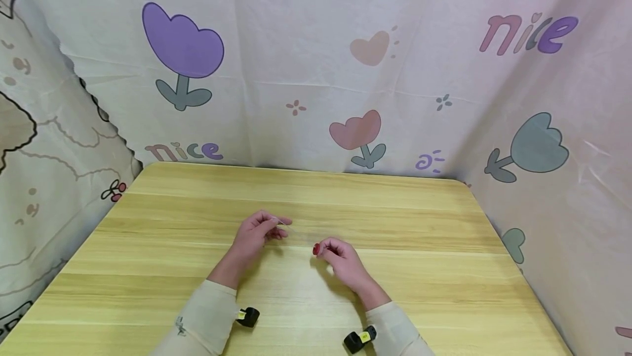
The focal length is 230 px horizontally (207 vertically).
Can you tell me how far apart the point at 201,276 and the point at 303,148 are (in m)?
0.420

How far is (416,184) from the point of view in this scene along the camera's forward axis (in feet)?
2.460

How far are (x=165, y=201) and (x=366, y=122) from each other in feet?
1.874

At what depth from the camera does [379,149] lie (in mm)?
702

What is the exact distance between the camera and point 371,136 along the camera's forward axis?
0.657m

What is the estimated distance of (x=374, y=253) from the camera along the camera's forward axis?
0.543 metres

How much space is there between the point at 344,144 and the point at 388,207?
23.6 centimetres

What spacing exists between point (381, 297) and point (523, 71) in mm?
623

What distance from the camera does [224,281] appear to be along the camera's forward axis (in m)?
0.388

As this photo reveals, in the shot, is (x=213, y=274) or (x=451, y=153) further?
(x=451, y=153)

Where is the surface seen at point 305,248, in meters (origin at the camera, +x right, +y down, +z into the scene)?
(-0.040, 0.186, 0.532)

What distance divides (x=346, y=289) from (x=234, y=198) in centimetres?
37.3

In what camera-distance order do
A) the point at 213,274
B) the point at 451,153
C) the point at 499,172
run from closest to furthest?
the point at 213,274, the point at 499,172, the point at 451,153

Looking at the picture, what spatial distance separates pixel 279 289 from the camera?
1.536 ft

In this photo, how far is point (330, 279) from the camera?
48.9 cm

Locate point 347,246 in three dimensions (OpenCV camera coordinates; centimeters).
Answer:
(5.3, 16.0, 47.6)

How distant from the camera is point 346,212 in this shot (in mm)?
614

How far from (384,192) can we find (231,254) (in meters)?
0.464

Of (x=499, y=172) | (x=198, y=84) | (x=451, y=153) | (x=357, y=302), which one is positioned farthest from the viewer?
(x=451, y=153)

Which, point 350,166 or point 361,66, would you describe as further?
point 350,166

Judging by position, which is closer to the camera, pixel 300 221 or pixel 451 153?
pixel 300 221

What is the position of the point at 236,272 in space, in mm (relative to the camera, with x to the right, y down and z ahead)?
(-150, 184, 399)

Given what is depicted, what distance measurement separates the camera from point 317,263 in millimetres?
513
